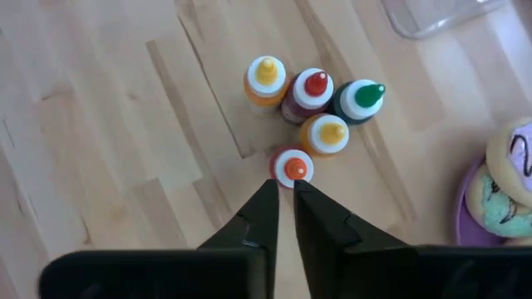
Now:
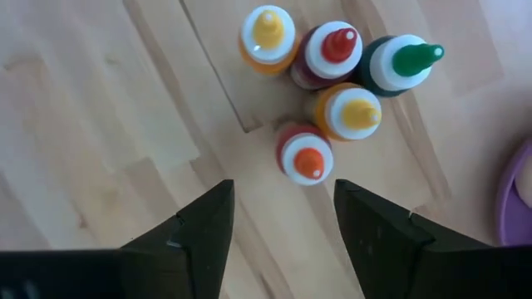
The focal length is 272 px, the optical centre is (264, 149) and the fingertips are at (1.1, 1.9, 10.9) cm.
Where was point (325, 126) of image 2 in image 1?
[307, 144]
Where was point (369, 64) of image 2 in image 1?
[339, 99]
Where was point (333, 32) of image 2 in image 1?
[312, 74]
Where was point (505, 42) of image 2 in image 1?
[445, 91]
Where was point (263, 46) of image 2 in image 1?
[263, 82]
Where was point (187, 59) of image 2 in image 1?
[197, 97]
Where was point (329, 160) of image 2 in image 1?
[310, 166]
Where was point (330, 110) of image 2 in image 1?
[311, 130]
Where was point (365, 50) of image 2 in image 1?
[336, 89]
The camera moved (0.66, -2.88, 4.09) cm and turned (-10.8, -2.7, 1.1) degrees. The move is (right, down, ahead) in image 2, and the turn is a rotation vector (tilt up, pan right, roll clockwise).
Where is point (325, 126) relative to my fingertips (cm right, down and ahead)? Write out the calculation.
In image 1: (307, 144)
Lens distortion: small
Without the rotation = (307, 144) rotated by (10.8, 2.7, -1.1) degrees = (321, 91)
Disparity in y = 91 - 126 = -35 px
Pixels from centre = 91 - 149 = -58 px
Depth = (focal length * move down - pixels from centre * move ahead) / disparity = (272 * (-2.88) - (-58) * 4.09) / (-35) = (-783.36 - (-237.22)) / (-35) = -546.14 / (-35) = 15.6 cm
Right of the camera = (x - centre x) * depth / focal length = (325 - 264) * 15.6 / 272 = 3.5 cm
Down from the camera = (y - centre y) * depth / focal length = (126 - 149) * 15.6 / 272 = -1.3 cm
From the fingertips = (right, down, depth) - fingertips = (3.5, -1.3, 15.6) - (1.1, 1.9, 10.9) = (2.4, -3.2, 4.7) cm
Would closing now pinch that exact spot? no
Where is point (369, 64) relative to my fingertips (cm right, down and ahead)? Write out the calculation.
In image 1: (339, 99)
Lens distortion: small
Without the rotation = (339, 99) rotated by (10.8, 2.7, -1.1) degrees = (356, 41)
Disparity in y = 41 - 64 = -23 px
Pixels from centre = 41 - 149 = -108 px
Depth = (focal length * move down - pixels from centre * move ahead) / disparity = (272 * (-2.88) - (-108) * 4.09) / (-23) = (-783.36 - (-441.72)) / (-23) = -341.64 / (-23) = 14.9 cm
Right of the camera = (x - centre x) * depth / focal length = (369 - 264) * 14.9 / 272 = 5.8 cm
Down from the camera = (y - centre y) * depth / focal length = (64 - 149) * 14.9 / 272 = -4.7 cm
From the fingertips = (right, down, depth) - fingertips = (5.8, -4.7, 14.9) - (1.1, 1.9, 10.9) = (4.7, -6.6, 4.0) cm
Would closing now pinch that exact spot? no
